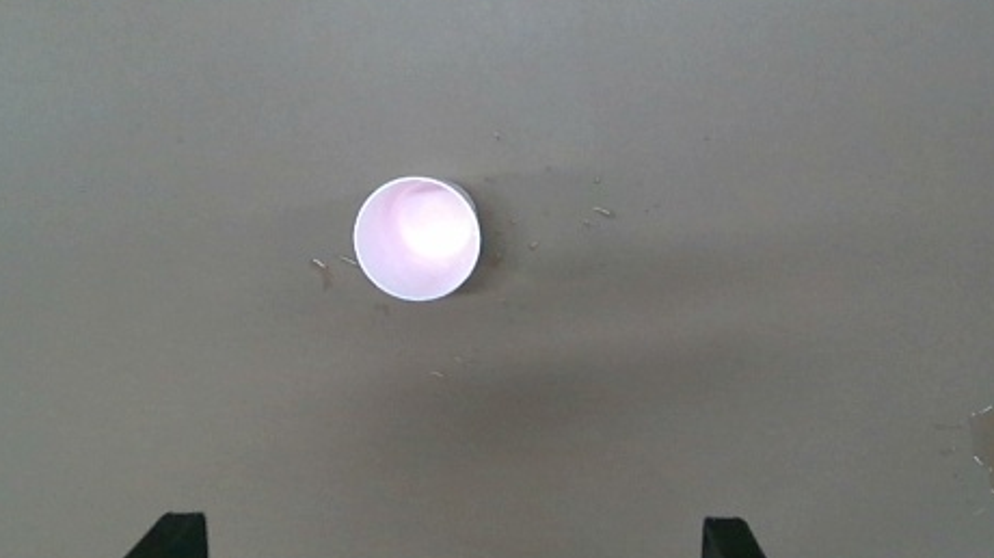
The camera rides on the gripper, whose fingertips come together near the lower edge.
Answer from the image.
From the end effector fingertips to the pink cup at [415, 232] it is 0.410 m.
